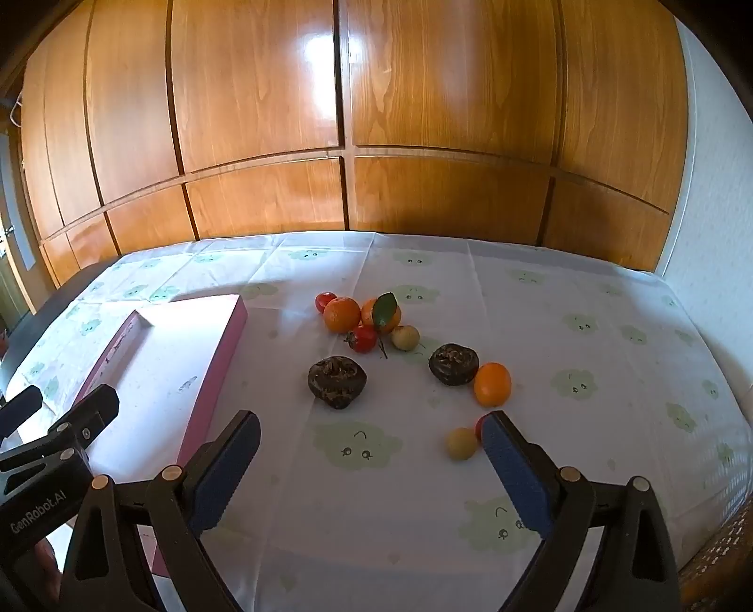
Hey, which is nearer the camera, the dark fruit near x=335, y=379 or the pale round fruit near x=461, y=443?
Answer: The pale round fruit.
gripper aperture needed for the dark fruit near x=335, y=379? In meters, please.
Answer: That'd be about 0.045 meters.
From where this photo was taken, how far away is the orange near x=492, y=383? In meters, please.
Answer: Around 0.223 meters.
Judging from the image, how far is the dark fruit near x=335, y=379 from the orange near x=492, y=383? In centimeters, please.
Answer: Somewhere around 13.0 centimeters.
